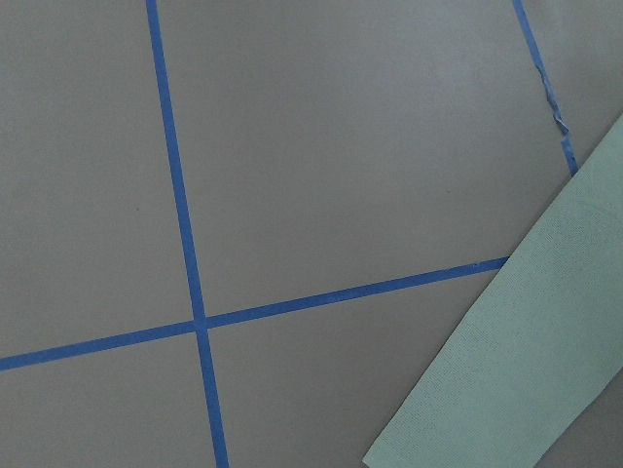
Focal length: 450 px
How far into the scene is point (398,115), counting from the camera (meters)? Answer in JSON.
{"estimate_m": 0.464}

When you look at this picture and think about how far things are from the camera, which would you say is nearer, point (617,26) or point (228,441)? Answer in JSON.
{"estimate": "point (228,441)"}

Estimate the distance between the camera and point (52,196). (Unit: meters) Answer in JSON.
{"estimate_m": 0.406}

